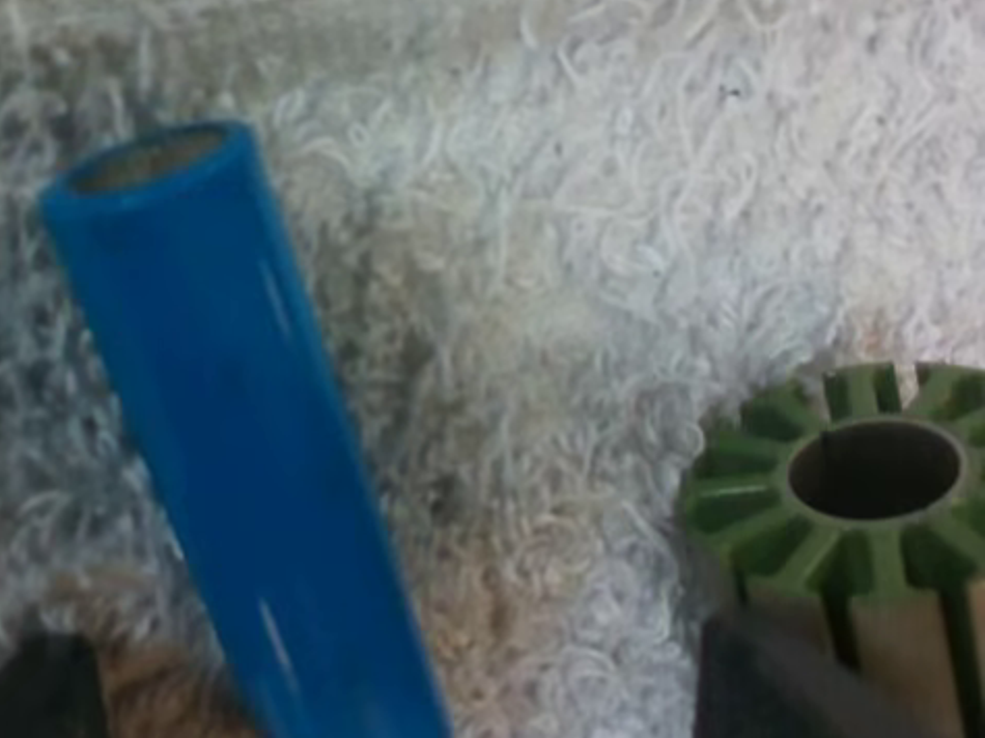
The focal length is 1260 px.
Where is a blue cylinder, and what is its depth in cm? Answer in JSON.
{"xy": [166, 231], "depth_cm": 9.6}
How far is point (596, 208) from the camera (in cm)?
13.2
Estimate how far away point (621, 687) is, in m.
0.152
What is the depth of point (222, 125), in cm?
10.3
